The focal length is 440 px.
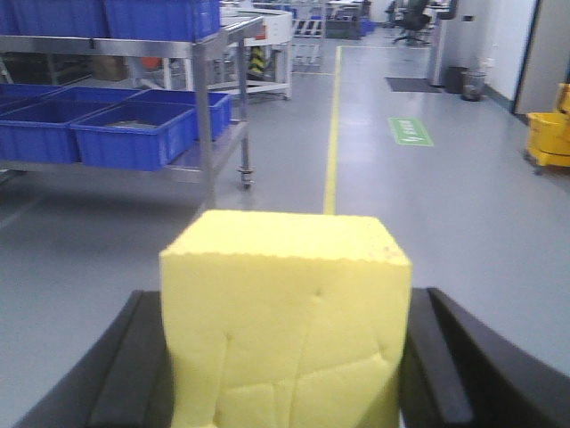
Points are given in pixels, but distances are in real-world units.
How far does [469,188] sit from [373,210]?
67.4 centimetres

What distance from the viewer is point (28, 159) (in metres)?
1.758

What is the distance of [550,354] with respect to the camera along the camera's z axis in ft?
4.642

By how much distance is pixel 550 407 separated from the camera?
6.4 cm

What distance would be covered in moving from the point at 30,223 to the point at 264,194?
1138mm

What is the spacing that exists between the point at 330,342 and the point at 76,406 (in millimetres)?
46

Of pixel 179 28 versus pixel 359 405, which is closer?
pixel 359 405

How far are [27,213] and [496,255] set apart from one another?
2190 mm

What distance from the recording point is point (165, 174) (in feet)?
5.772

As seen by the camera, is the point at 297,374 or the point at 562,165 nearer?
the point at 297,374

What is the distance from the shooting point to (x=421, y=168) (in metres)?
2.824

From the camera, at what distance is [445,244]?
6.559 feet

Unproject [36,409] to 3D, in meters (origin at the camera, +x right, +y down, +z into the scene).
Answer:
(-0.039, 0.033, 0.070)

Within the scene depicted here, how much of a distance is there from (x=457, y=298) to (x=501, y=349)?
1750 millimetres

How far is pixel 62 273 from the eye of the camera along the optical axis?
1.736 meters

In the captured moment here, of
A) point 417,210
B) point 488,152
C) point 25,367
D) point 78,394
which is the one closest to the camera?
point 78,394

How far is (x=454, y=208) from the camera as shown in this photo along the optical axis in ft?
7.630

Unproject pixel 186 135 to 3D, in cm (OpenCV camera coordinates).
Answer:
(-43.5, -28.5, 196.5)

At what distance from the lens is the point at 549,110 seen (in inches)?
153.17

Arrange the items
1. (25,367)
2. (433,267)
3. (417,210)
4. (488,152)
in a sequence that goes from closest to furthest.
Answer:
1. (25,367)
2. (433,267)
3. (417,210)
4. (488,152)

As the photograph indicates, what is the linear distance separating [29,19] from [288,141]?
1881mm

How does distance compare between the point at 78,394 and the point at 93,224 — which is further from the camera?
the point at 93,224

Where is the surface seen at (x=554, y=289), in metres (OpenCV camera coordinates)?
(1.048, 0.351, 1.724)
